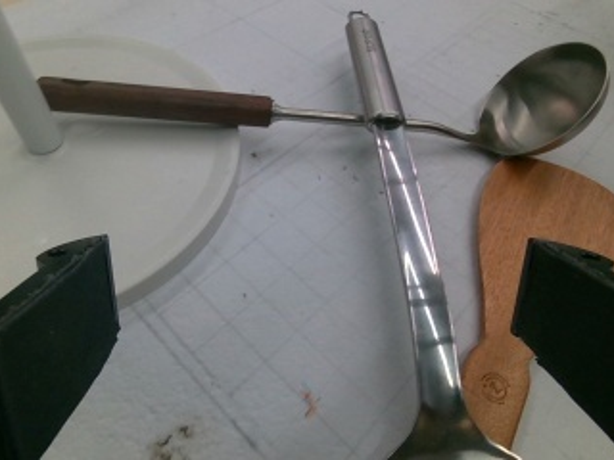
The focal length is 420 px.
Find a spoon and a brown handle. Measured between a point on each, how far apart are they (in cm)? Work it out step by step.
Spoon: pixel (547, 96), depth ≈ 23.2 cm
Brown handle: pixel (79, 96), depth ≈ 21.7 cm
Offset across the image ≈ 25.5 cm
Depth offset = 23.2 - 21.7 = 1.5 cm
Distance = sqrt(offset across the image^2 + depth offset^2) = sqrt(25.5^2 + 1.5^2) = 25.5 cm
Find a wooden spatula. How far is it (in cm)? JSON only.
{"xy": [545, 202], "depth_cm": 22.5}
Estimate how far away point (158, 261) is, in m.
0.19
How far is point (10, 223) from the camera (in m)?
0.20
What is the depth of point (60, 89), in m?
0.21
